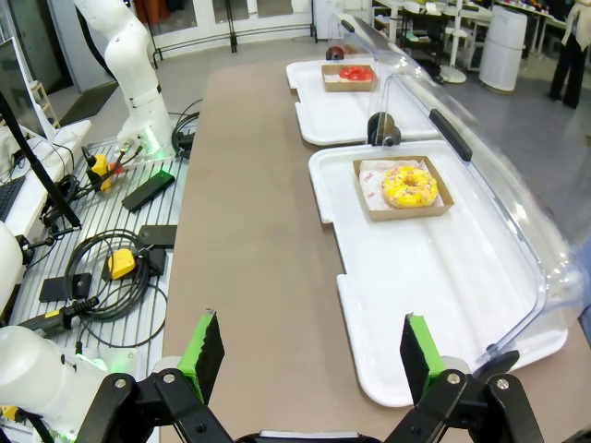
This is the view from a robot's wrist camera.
In camera coordinates, point (115, 289) has a depth of 627 mm.
In camera coordinates, point (234, 225) has a depth of 540 mm.
In camera coordinates, point (170, 341) has a depth of 406 mm.
In camera coordinates, point (542, 64) has a depth of 3466 mm.
In camera coordinates, point (126, 83) has a depth of 782 mm.
In camera coordinates, point (500, 81) has a depth of 2682 mm.
The depth of point (432, 392) is 83 mm.
